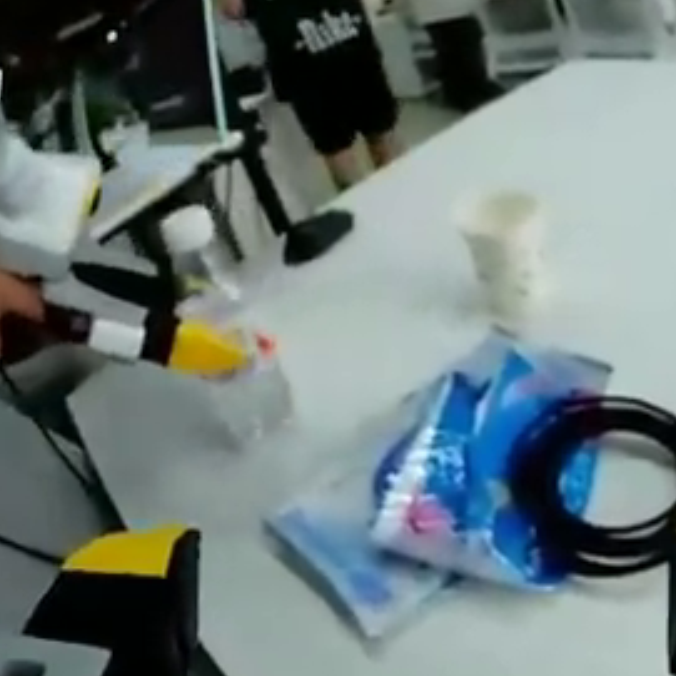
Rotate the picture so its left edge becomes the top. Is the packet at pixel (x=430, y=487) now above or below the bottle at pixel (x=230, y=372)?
below
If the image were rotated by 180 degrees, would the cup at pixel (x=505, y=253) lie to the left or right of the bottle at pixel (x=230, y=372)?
left
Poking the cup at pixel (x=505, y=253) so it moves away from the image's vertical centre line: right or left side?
left
